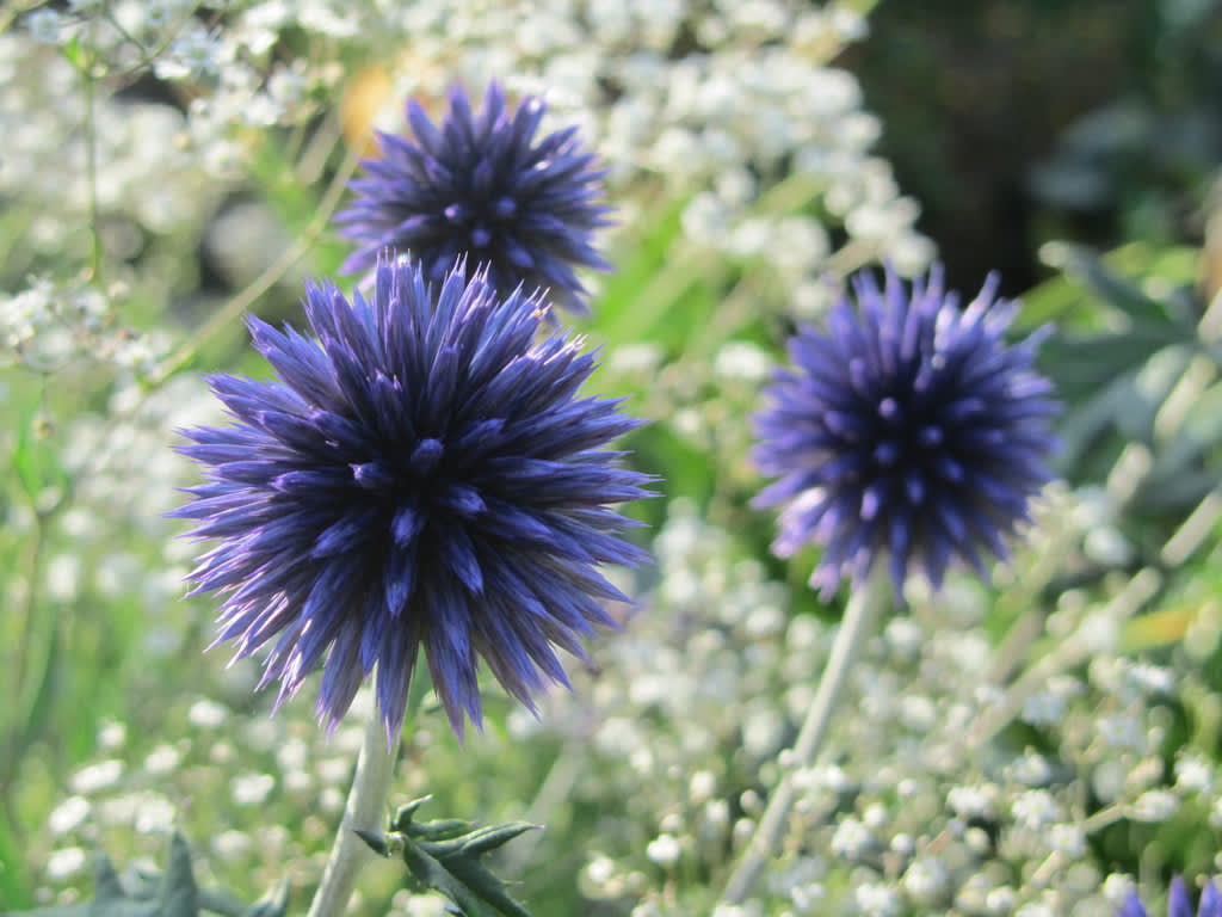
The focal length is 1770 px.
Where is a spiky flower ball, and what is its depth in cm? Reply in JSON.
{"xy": [413, 497], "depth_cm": 17.4}
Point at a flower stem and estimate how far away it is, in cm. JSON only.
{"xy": [812, 730], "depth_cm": 22.2}
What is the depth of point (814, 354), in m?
0.230
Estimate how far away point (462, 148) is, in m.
0.210
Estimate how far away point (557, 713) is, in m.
0.265
